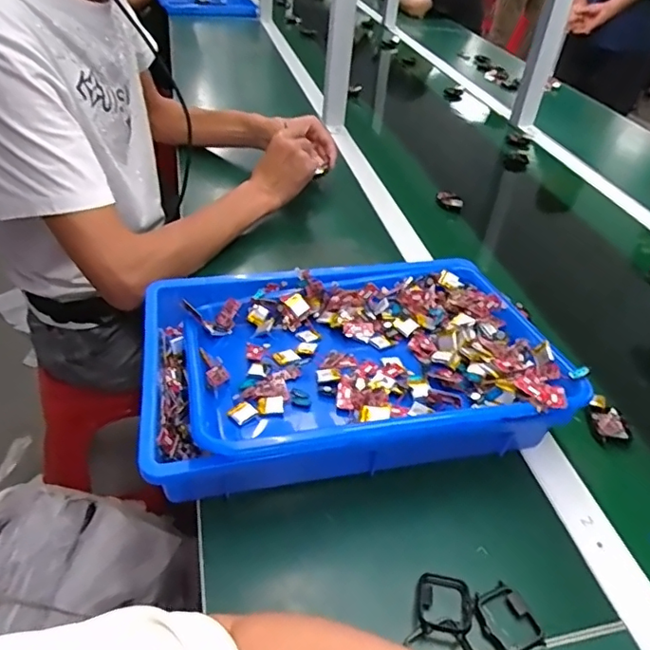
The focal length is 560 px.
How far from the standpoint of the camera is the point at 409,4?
2518mm

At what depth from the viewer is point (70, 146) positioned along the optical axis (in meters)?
0.670

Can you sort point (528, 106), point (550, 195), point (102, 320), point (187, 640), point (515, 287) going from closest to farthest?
point (187, 640) → point (102, 320) → point (528, 106) → point (550, 195) → point (515, 287)

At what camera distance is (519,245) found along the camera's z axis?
1521 millimetres

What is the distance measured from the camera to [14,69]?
624 mm

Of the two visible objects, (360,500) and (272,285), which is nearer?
(360,500)

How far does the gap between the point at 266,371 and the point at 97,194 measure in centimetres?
32.4

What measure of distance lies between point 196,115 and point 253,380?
706 millimetres

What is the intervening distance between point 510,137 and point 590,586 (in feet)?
3.461

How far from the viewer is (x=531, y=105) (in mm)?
1265

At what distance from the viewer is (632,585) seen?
42.7 cm

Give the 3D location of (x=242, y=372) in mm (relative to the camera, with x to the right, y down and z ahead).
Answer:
(-77, 44, 519)

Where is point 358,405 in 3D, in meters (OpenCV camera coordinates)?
(0.028, 0.067, 0.463)

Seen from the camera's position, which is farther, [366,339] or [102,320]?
[102,320]

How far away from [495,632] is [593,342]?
4.178 feet

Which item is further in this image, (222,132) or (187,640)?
(222,132)

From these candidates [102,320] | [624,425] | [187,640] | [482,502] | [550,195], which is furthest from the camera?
[550,195]

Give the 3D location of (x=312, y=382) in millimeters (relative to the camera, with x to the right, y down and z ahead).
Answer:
(-11, 52, 501)

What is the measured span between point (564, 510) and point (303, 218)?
2.188 feet

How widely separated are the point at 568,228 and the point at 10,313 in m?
2.127

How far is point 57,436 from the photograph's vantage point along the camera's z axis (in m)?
1.119

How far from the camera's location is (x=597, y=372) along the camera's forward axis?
1501 millimetres

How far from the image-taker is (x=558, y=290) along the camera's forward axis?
5.014ft
